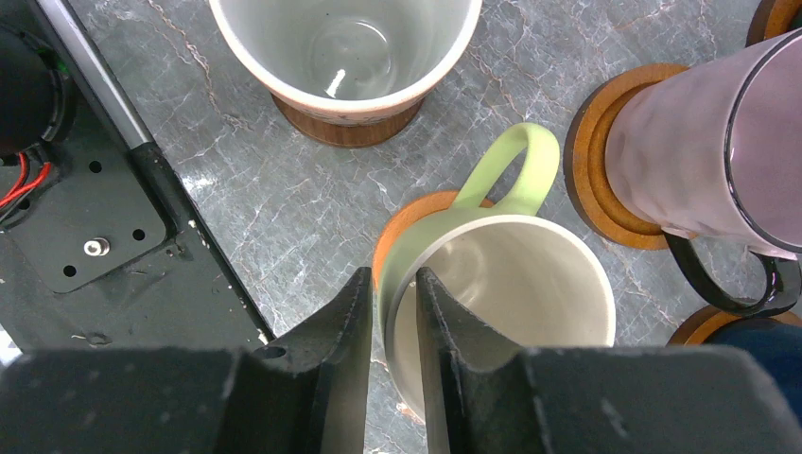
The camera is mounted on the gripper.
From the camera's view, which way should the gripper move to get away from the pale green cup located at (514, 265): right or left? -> Left.
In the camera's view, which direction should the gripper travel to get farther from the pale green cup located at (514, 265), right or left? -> Left.
